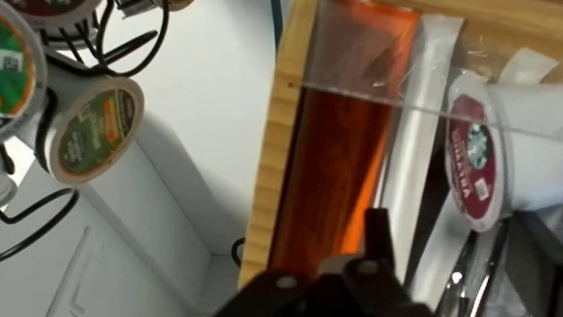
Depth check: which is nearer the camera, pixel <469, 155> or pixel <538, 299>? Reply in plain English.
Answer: Pixel <538, 299> is closer.
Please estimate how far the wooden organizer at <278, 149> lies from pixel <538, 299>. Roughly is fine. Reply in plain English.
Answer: 8cm
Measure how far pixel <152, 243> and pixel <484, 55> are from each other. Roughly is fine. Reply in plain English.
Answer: 70cm or so.
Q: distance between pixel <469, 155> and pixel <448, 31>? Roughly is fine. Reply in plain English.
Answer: Somewhere around 4cm.
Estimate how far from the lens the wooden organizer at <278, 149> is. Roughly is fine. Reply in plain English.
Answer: Estimated at 15cm.
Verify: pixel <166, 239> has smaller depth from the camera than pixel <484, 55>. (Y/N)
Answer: N
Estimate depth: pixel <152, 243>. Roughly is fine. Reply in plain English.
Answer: Maybe 81cm.
